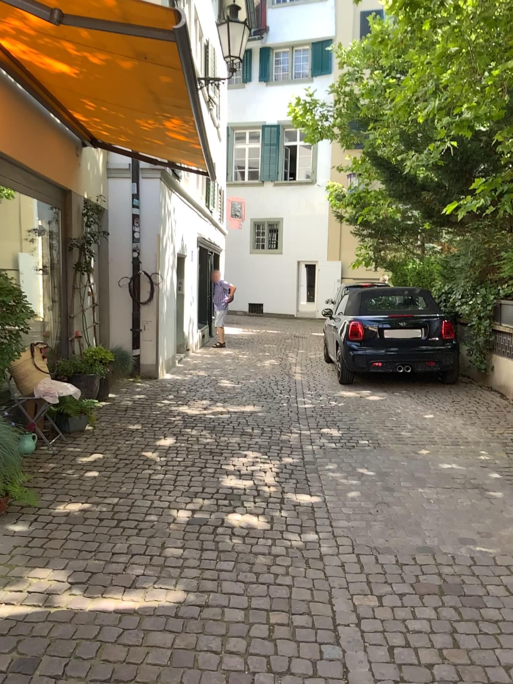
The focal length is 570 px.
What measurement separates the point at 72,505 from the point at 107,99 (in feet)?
10.2

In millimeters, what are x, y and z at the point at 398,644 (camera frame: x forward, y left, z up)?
(2322, -572, -1237)

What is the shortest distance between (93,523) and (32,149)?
10.8ft

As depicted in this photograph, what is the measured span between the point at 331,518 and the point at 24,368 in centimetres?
244

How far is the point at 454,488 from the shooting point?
13.1 ft

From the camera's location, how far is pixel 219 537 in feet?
10.5

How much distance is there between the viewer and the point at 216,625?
239cm

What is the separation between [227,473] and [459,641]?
220 cm

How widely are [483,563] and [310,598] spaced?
0.97 meters

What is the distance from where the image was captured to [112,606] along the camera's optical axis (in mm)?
2479

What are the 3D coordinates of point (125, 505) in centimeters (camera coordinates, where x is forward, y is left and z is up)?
(358, 83, -104)

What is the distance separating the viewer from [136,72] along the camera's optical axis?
3717 mm

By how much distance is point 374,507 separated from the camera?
3.68 meters

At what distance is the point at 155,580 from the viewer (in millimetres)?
2717

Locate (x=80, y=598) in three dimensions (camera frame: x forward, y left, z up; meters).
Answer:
(2.53, 0.79, -1.14)

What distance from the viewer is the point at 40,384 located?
14.4ft

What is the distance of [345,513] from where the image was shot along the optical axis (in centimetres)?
360
